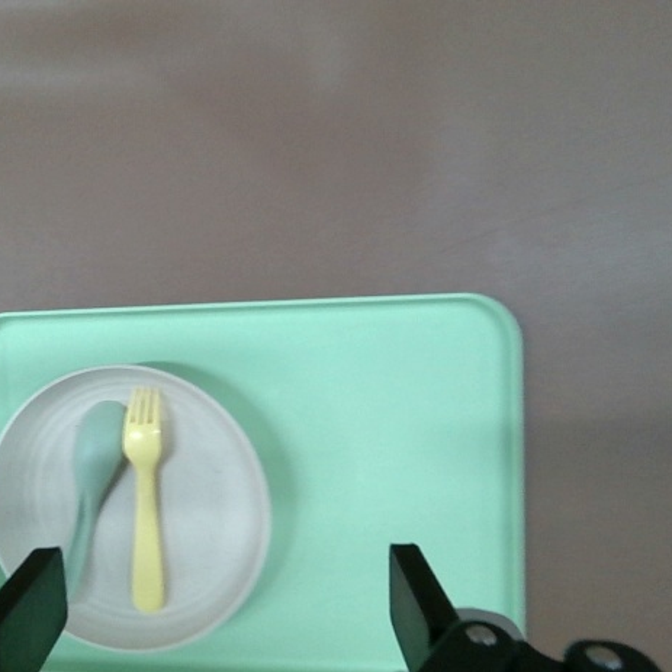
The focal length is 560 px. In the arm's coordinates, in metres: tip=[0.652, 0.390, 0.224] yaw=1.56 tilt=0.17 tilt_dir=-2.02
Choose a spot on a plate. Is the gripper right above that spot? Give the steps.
Plate: pixel (211, 508)
Going straight down, the gripper lands at: (295, 422)
Gap right in the image ≈ -0.057 m
Gap up in the image ≈ -0.059 m
Image right, in the arm's axes = (cos(yaw), sin(yaw)) = (cos(1.56), sin(1.56)) = (0.011, 1.000)
Image up, in the arm's axes = (-sin(yaw), cos(yaw)) = (-1.000, 0.011)
Move = gap right × image right + gap up × image up = -0.057 × (0.011, 1.000) + (-0.059) × (-1.000, 0.011) = (0.058, -0.058) m
Target = tip + move = (0.652, 0.390) + (0.058, -0.058) = (0.710, 0.332) m
Distance to move = √(0.058² + (-0.058)²) = 0.082 m
Lined up (within 0.02 m)? 0.082 ≥ 0.02, so no
